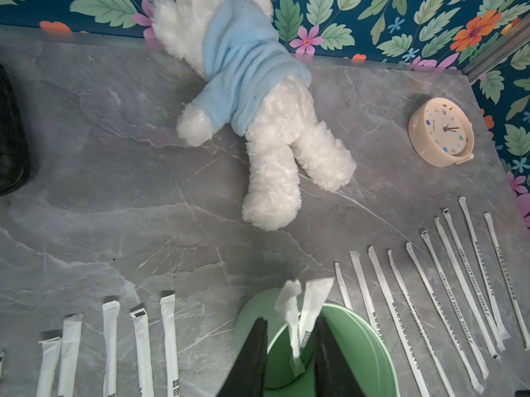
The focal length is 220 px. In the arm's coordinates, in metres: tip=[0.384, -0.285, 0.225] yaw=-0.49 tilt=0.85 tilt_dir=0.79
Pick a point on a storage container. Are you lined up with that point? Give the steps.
Storage container: at (362, 346)
Going straight down, the gripper lands at: (242, 299)
Gap right in the picture ≈ 0.076 m
Gap up in the picture ≈ -0.025 m
Picture right, in the arm's axes = (cos(yaw), sin(yaw)) = (cos(-0.49), sin(-0.49)) = (0.882, -0.471)
Picture up, in the arm's axes = (-sin(yaw), cos(yaw)) = (0.471, 0.882)
Move = gap right * picture right + gap up * picture up = 0.076 * (0.882, -0.471) + (-0.025) * (0.471, 0.882) = (0.055, -0.058) m
Target = tip + move = (0.384, -0.285) + (0.055, -0.058) = (0.439, -0.343) m
Length of the move = sqrt(0.055^2 + (-0.058)^2) = 0.080 m
Lined up (within 0.02 m)? 0.080 >= 0.02, so no
